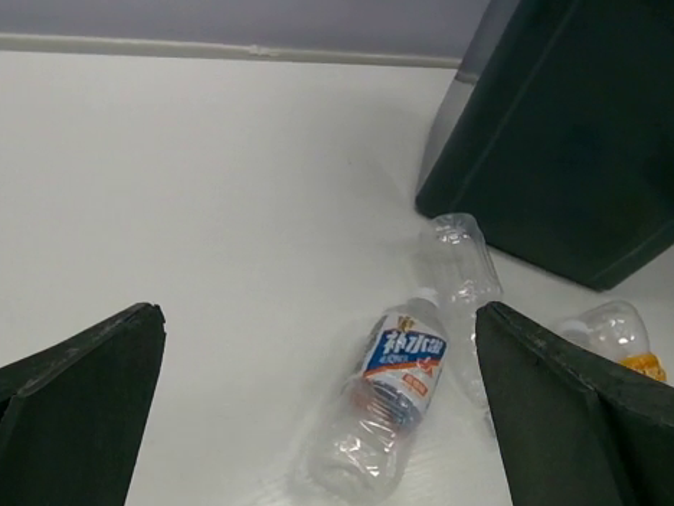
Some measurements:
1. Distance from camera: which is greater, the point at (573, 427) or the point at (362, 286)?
The point at (362, 286).
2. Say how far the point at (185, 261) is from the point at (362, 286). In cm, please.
Approximately 16.9 cm.
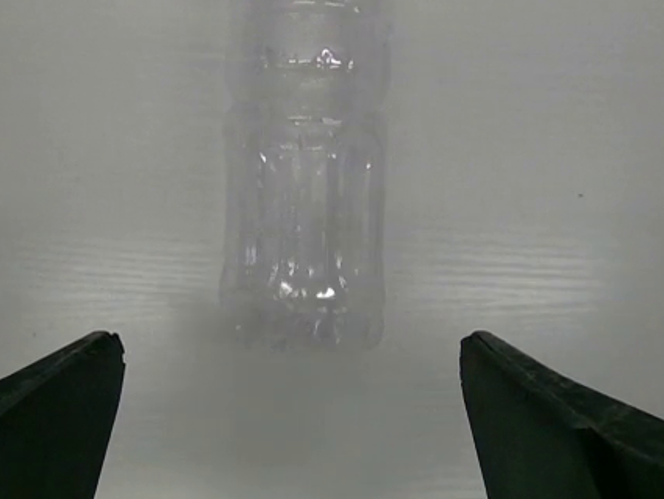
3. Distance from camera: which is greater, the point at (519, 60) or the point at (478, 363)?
The point at (519, 60).
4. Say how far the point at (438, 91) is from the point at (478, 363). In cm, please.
Approximately 17.6 cm.
